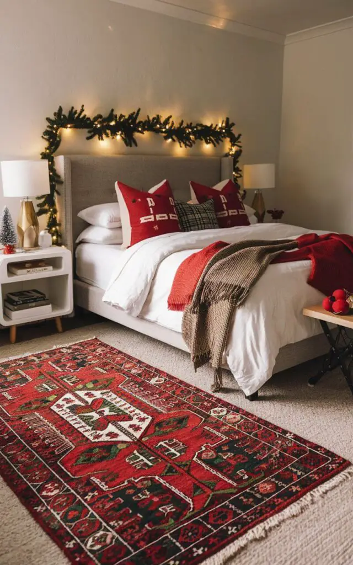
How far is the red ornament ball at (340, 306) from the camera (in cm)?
255.1
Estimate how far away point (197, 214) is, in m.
4.113
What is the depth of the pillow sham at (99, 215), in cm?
402.3
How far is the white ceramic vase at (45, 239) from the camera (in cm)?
383.6
